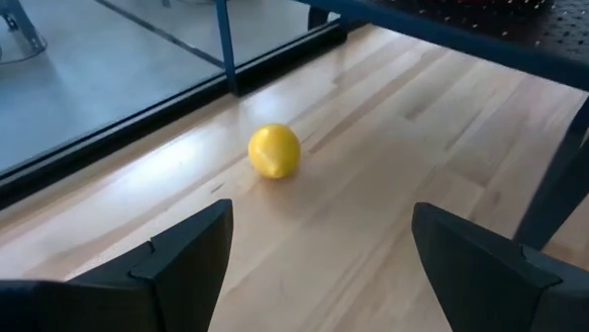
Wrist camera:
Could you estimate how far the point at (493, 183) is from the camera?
28.5 cm
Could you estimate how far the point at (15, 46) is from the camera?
234.2 cm
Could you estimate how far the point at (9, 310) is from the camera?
3.4 cm
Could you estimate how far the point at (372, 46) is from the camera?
48.1 cm
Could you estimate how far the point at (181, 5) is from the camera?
303.0 cm
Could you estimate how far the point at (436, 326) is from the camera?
19.7 cm
